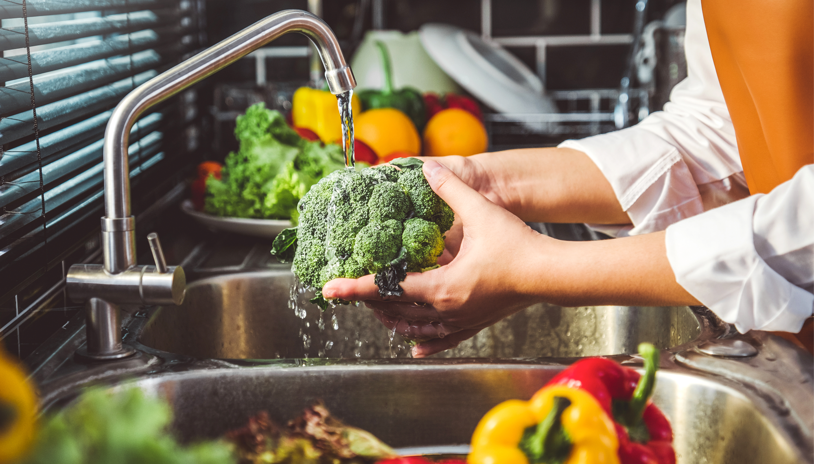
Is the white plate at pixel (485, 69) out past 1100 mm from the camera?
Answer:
yes
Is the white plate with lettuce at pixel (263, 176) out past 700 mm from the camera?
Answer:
yes
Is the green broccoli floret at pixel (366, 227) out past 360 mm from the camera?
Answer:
yes
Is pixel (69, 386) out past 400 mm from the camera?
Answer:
yes
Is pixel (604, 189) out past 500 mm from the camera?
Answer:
yes
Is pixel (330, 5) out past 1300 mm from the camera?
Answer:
yes
